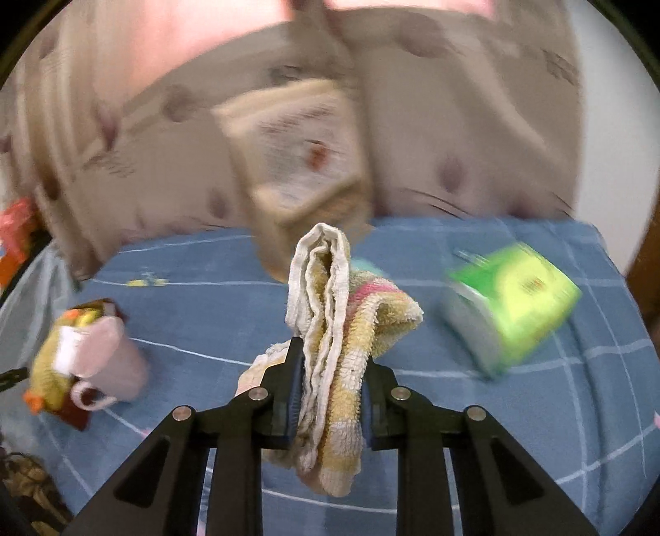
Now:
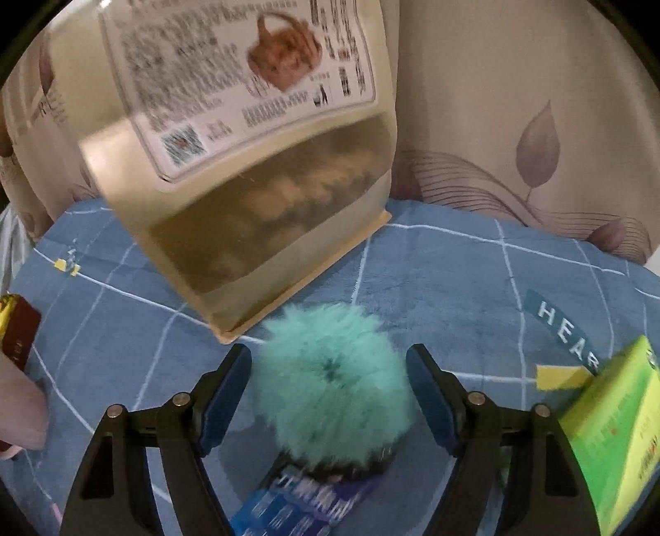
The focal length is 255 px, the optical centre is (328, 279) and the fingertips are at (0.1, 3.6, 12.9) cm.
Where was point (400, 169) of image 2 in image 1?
[374, 200]
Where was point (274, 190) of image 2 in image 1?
[318, 215]
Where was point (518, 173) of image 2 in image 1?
[442, 187]
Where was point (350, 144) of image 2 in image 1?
[348, 193]
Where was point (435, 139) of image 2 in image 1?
[388, 180]
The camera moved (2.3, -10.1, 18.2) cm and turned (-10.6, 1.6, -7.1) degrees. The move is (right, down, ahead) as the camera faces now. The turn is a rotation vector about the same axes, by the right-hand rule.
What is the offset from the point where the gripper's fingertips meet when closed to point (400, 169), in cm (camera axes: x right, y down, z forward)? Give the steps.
Match in image 1: (374, 200)
Lens distortion: too large to triangulate
Depth: about 22.3 cm
Right of the camera: about 7.0 cm
Down from the camera: about -10.7 cm
From the fingertips = (right, down, depth) - fingertips = (7.0, -10.7, 22.3) - (0.1, 3.6, 12.9) = (6.9, -14.3, 9.4) cm
Between the fingers? no
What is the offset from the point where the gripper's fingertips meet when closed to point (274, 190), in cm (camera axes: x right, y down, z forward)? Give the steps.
Match in image 1: (318, 215)
Lens distortion: small
Without the rotation = (318, 215) rotated by (10.6, -1.6, 7.1) degrees = (322, 161)
Parallax in x = 322 - 274 = 48 px
Pixels from centre = 322 - 328 = -6 px
Depth = (focal length * move right - pixels from centre * move ahead) / parallax = (255 * 2.3 - (-6) * 18.2) / 48 = (586.5 - (-109.2)) / 48 = 695.7 / 48 = 14.5 cm
Right of the camera: about -3.2 cm
Down from the camera: about -5.4 cm
From the fingertips = (right, down, depth) - fingertips = (-3.2, -5.4, 14.5) - (0.1, 3.6, 12.9) = (-3.3, -9.0, 1.6) cm
Between the fingers? no
